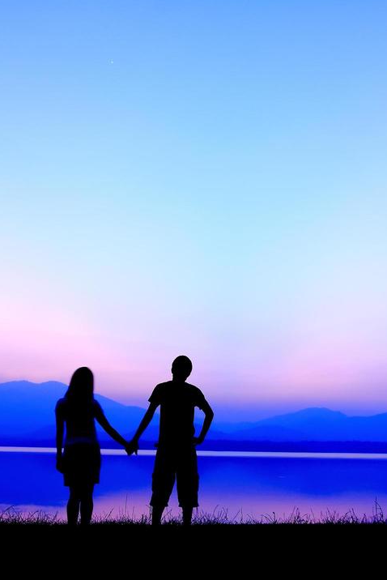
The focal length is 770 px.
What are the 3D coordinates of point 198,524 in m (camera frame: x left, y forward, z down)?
(-0.08, 12.00, 3.59)

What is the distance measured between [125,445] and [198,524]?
8.08ft

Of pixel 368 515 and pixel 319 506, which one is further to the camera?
pixel 319 506

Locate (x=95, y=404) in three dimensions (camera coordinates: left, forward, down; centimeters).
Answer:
(120, 957, 141)

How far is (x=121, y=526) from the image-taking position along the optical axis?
11524mm

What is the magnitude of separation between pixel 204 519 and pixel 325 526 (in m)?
2.15

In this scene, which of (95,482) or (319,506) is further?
(319,506)

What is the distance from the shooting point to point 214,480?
46411 millimetres

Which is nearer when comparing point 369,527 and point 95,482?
point 95,482

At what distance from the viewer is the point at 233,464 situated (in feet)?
247

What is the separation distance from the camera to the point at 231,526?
38.7ft

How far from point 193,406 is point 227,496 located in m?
25.7

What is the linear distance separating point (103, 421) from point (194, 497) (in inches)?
66.2

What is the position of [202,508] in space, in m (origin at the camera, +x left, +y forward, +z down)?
(-0.31, 26.66, 7.44)

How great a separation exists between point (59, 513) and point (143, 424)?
54.9 ft

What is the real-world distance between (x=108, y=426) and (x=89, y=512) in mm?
1051

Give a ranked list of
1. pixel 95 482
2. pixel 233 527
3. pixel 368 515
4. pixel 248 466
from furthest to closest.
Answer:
pixel 248 466 → pixel 368 515 → pixel 233 527 → pixel 95 482

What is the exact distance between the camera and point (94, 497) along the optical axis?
3198 cm

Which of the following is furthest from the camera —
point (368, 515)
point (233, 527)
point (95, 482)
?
point (368, 515)

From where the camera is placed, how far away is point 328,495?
1472 inches

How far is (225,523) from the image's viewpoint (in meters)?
12.5

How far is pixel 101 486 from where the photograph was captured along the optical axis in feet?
133

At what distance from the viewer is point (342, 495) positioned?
37.8m
